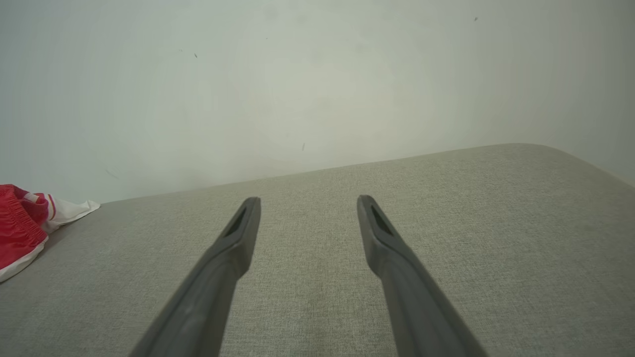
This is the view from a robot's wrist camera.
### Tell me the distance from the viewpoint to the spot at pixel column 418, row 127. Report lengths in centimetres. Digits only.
52.2

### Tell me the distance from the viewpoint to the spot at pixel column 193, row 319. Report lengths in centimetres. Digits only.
6.0

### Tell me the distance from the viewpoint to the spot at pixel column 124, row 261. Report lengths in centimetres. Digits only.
29.3

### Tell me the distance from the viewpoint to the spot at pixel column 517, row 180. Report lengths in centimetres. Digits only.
29.1

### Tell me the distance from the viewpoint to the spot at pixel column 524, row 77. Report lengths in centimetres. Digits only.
44.9

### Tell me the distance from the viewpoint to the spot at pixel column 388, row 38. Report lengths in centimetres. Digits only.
44.8

